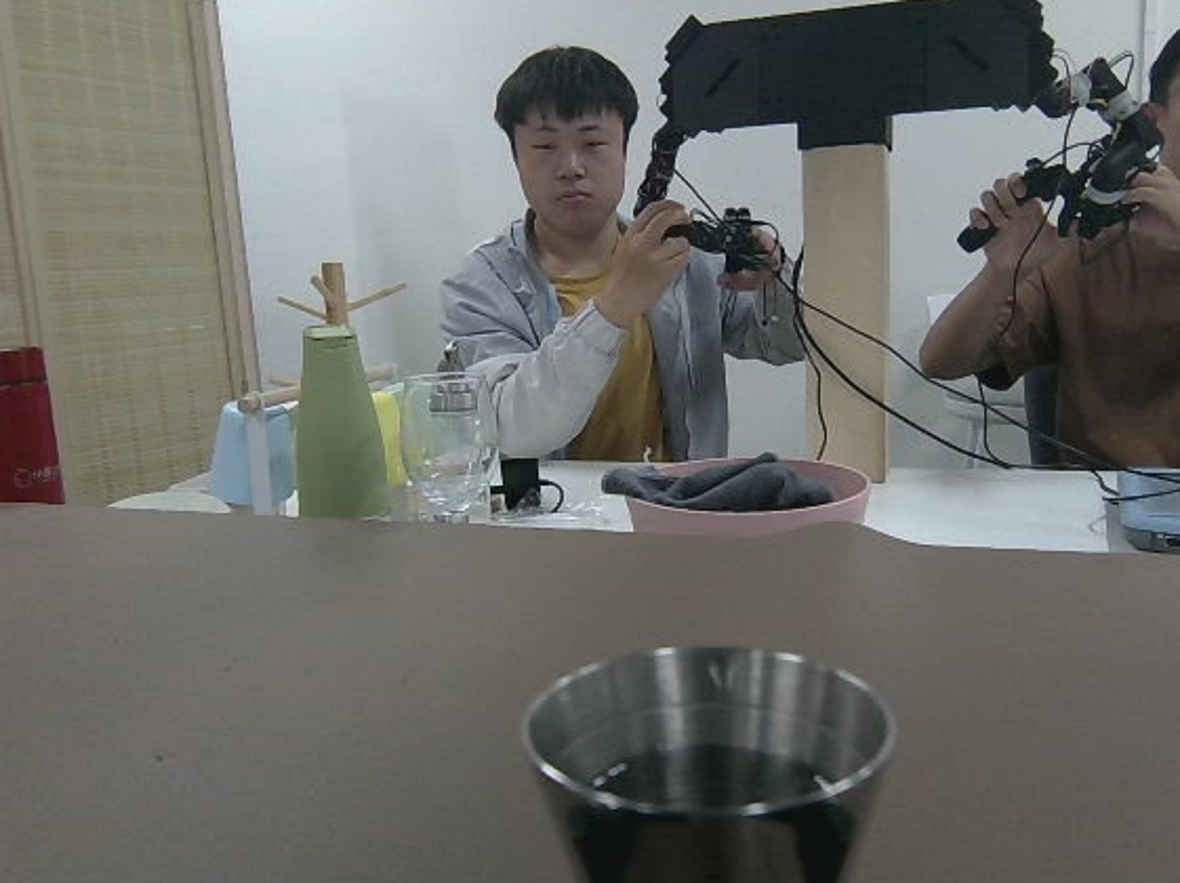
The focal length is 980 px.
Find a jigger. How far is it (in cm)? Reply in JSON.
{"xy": [709, 776], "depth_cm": 14.4}
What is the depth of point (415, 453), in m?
0.766
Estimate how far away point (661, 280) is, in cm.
117.9
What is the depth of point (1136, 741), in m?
0.342
